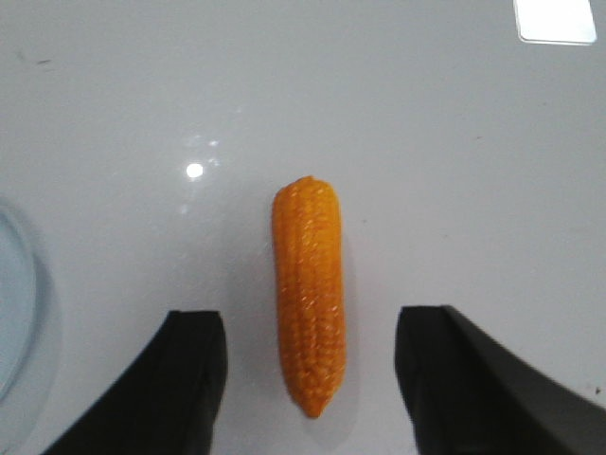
[request] What does the corn measure lengthwise? Give it in centimetres. Return JSON.
[reply] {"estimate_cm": 13.8}
[request] Quick one: depth of the corn? Give it in centimetres. Return JSON.
[reply] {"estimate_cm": 27.9}
[request] How wide does the hand have to open to take the corn? Give it in centimetres. Return JSON.
[reply] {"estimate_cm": 3.8}
[request] Estimate, in the real 3D scene, the distance from the corn at (306, 218) to the plate at (17, 272). Give it in centimetres. Return JSON.
[reply] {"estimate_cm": 19.4}
